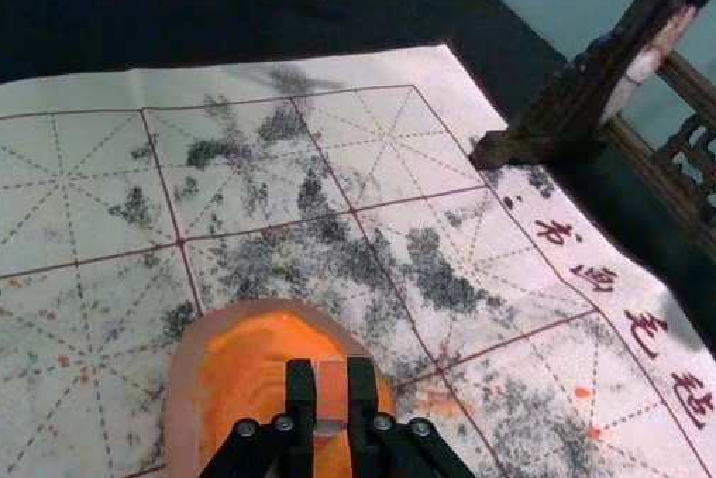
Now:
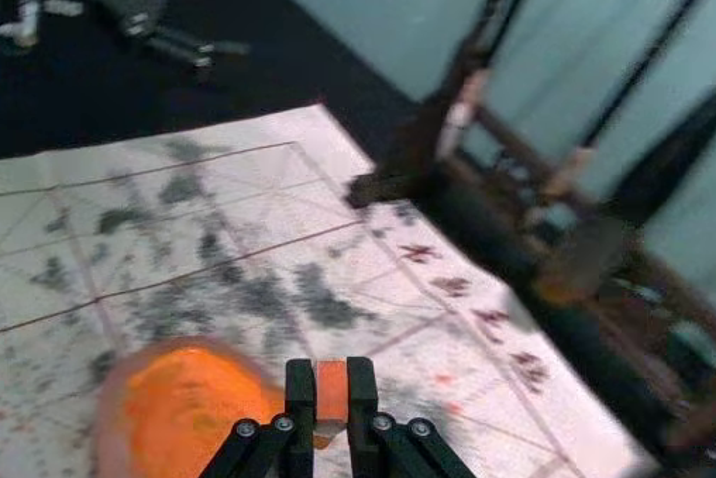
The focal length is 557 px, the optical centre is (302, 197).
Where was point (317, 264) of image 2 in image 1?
[433, 230]
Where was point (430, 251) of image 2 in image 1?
[571, 232]
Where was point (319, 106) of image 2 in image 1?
[448, 47]
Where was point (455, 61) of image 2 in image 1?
out of view
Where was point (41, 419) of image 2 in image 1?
[107, 372]
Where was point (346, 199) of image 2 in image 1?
[471, 158]
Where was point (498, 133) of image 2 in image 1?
[690, 94]
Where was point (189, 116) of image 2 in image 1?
[298, 43]
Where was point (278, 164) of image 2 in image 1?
[395, 108]
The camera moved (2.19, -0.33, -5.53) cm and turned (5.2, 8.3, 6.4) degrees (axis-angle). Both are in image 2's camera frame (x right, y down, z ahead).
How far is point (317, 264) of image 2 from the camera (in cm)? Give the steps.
In image 1: (433, 230)
Lens distortion: small
With the camera's turn undone = (433, 230) rotated by (-5.2, -8.3, -6.4) degrees = (357, 270)
Parallax in x = 357 - 317 = 40 px
Pixels from centre = 357 - 302 = 55 px
Depth = (focal length × move right - pixels from centre × move ahead) / parallax = (557 × 2.19 - 55 × (-5.53)) / 40 = (1219.83 - (-304.15)) / 40 = 1523.98 / 40 = 38.1 cm
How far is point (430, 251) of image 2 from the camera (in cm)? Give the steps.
In image 1: (571, 232)
Lens distortion: small
With the camera's turn undone = (571, 232) rotated by (-5.2, -8.3, -6.4) degrees = (484, 255)
Parallax in x = 484 - 430 = 54 px
Pixels from centre = 484 - 302 = 182 px
Depth = (focal length × move right - pixels from centre × move ahead) / parallax = (557 × 2.19 - 182 × (-5.53)) / 54 = (1219.83 - (-1006.46)) / 54 = 2226.29 / 54 = 41.2 cm
